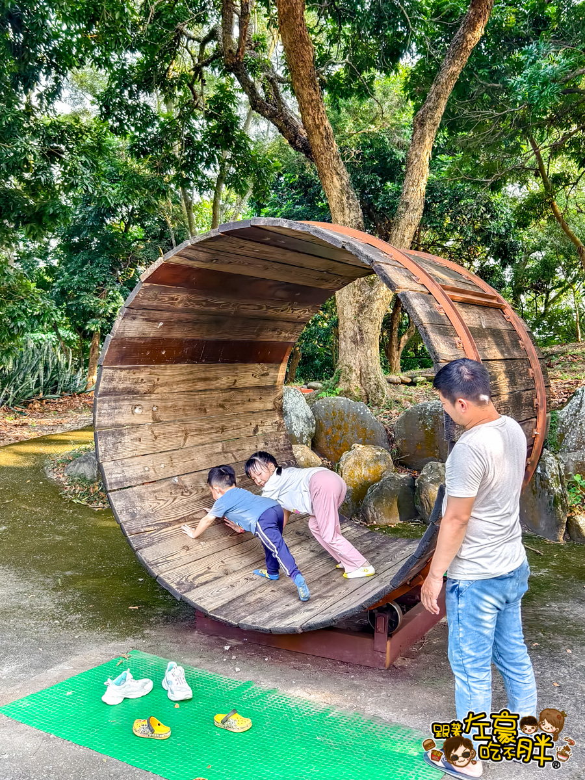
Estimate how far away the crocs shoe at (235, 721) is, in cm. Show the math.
Edge pixels: (215, 715), (251, 727)
Real size across the view ≈ 18.0 cm
Size in pixels = √((251 - 215)² + (727 - 715)²) = 38 px
Focal length ≈ 600 px
Distance from the camera = focal length × real size / size in pixels = 600 × 18.0 / 38 = 284.2 cm
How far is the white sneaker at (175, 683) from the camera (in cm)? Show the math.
Edge pixels: (169, 661), (184, 700)
Real size across the view ≈ 21.0 cm
Size in pixels = √((184 - 169)² + (700 - 661)²) = 42 px
Distance from the camera = focal length × real size / size in pixels = 600 × 21.0 / 42 = 300.0 cm
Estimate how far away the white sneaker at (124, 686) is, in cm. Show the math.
Edge pixels: (101, 698), (153, 682)
Real size across the view ≈ 27.5 cm
Size in pixels = √((153 - 101)² + (698 - 682)²) = 54 px
Distance from the camera = focal length × real size / size in pixels = 600 × 27.5 / 54 = 305.6 cm
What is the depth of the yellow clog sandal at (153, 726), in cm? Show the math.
Edge pixels: (132, 725), (170, 730)
Real size across the view ≈ 17.8 cm
Size in pixels = √((170 - 132)² + (730 - 725)²) = 38 px
Distance from the camera = focal length × real size / size in pixels = 600 × 17.8 / 38 = 281.1 cm
